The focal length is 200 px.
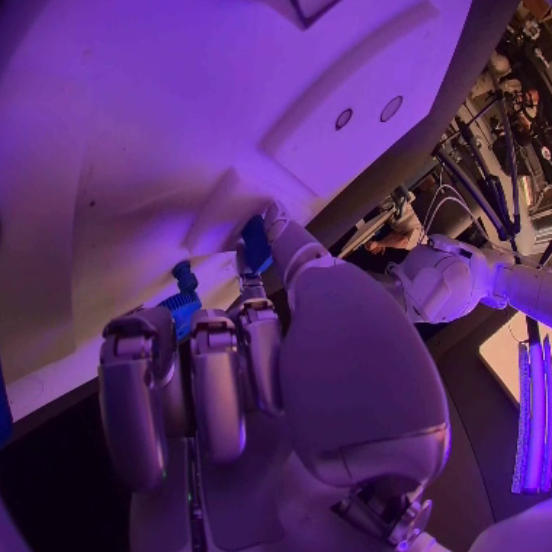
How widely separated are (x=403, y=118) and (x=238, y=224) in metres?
0.16

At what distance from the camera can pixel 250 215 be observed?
0.411 ft

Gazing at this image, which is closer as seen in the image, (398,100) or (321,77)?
(321,77)

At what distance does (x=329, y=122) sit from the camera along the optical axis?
90mm

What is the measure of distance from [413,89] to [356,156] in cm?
6.4

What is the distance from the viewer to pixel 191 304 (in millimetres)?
161

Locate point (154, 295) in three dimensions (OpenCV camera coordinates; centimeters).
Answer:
(-9.1, 1.1, 13.2)

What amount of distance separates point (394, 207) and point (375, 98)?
1533 millimetres

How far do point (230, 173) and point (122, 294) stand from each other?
0.285ft

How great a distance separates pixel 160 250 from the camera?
0.329ft

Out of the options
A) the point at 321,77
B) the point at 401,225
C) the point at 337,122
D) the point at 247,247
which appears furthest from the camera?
the point at 401,225

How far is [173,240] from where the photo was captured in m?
0.10

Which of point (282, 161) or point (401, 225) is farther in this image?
point (401, 225)

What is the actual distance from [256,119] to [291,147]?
0.02 m

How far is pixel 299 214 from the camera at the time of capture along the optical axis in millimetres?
186

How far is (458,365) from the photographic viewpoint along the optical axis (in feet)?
4.96

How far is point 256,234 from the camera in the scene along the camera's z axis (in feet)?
0.41

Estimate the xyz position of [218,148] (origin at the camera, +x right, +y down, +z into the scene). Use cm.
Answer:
(-2.5, -4.3, 7.6)

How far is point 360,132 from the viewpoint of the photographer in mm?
115

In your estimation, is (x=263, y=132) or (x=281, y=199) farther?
(x=281, y=199)

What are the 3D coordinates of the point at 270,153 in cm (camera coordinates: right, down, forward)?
(-0.3, -4.9, 9.1)

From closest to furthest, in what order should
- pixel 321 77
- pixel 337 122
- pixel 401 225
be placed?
pixel 321 77 → pixel 337 122 → pixel 401 225

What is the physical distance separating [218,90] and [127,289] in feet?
0.33
